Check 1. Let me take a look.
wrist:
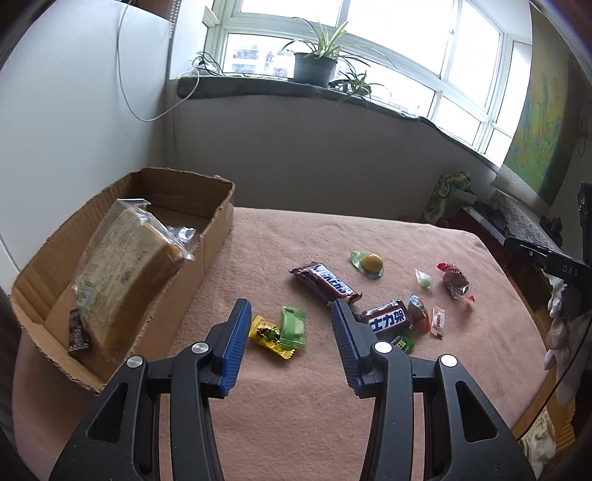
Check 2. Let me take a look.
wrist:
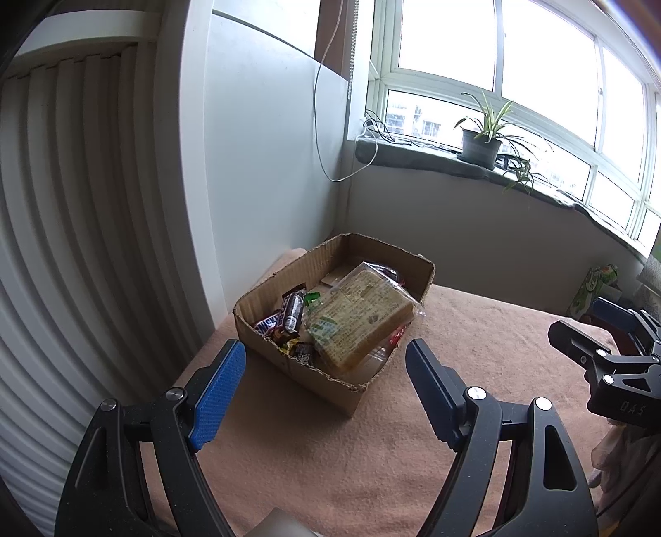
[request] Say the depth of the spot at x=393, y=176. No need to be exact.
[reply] 744 millimeters.
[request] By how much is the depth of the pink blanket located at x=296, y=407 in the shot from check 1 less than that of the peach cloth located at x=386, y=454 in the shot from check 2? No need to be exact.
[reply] 46 millimeters.
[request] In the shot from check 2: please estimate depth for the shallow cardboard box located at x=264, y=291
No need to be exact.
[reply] 306 millimeters.
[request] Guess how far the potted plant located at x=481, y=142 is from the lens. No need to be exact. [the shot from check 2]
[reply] 633 millimeters.
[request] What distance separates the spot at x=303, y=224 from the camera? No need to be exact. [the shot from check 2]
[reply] 587 millimeters.
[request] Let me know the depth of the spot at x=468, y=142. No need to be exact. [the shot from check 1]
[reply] 1482 millimeters.
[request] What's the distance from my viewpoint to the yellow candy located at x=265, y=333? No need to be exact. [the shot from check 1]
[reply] 186 millimeters.
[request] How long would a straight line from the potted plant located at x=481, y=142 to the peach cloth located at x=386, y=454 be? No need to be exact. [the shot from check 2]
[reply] 871 millimeters.
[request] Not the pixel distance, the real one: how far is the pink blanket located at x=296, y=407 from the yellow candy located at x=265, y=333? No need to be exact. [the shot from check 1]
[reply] 70 millimeters.
